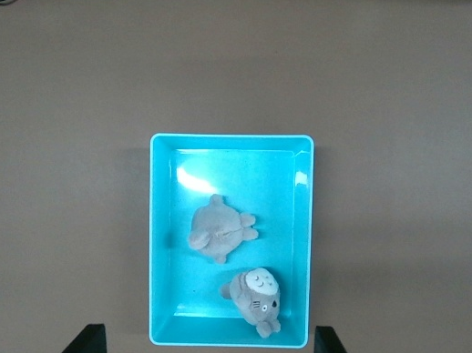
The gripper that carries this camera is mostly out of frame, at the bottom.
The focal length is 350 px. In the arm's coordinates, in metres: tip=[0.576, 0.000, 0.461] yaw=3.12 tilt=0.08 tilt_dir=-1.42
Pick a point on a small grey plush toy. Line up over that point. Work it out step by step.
Small grey plush toy: pixel (252, 290)
Where the gripper would land: (230, 248)
Offset right in the picture ≈ 0.035 m
Offset up in the picture ≈ -0.066 m
Picture right, in the arm's axes = (cos(yaw), sin(yaw)) = (cos(3.12), sin(3.12)) = (-1.000, 0.022)
Picture up, in the arm's axes = (-sin(yaw), cos(yaw)) = (-0.022, -1.000)
Move = offset right * picture right + offset up * picture up = 0.035 * (-1.000, 0.022) + (-0.066) * (-0.022, -1.000) = (-0.034, 0.067) m
Goal = tip + move = (0.576, 0.000) + (-0.034, 0.067) = (0.542, 0.067) m
Distance to move = sqrt((-0.034)^2 + 0.067^2) = 0.075 m
Lined up to begin with (within 0.02 m)? 0.075 >= 0.02, so no
